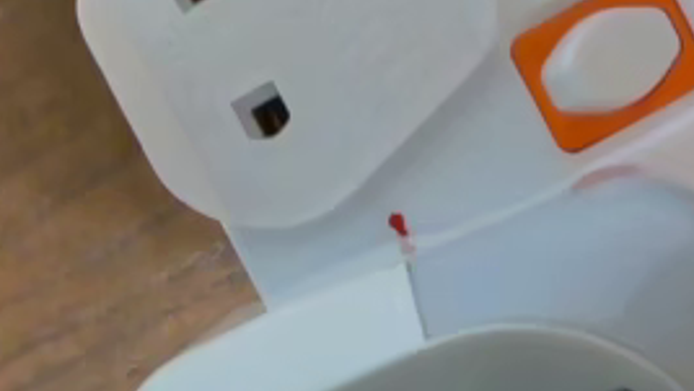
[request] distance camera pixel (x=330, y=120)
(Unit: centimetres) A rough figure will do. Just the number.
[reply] 10
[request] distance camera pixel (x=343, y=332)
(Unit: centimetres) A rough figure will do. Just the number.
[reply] 8
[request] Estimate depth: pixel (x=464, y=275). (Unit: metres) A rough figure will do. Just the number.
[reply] 0.08
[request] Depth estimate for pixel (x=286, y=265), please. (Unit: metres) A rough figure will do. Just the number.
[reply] 0.11
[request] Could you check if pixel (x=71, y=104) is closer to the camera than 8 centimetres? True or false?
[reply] False.
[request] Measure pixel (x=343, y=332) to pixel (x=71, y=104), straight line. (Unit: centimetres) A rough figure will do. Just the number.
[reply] 8
